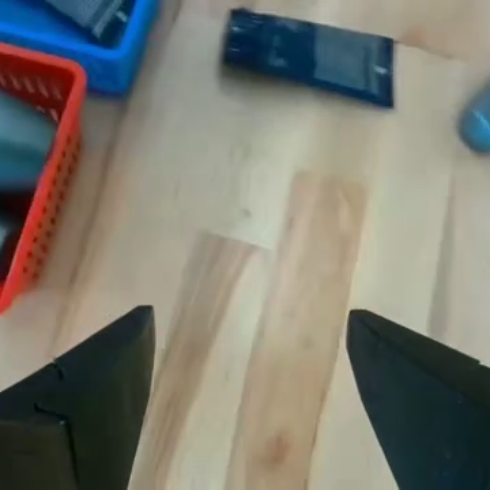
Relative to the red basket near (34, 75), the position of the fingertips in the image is lower.
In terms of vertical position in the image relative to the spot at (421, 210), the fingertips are further down.
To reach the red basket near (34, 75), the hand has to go left.
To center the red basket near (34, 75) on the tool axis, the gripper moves 9 centimetres left and 6 centimetres up.
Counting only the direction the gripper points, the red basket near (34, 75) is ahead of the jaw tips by 12 centimetres.
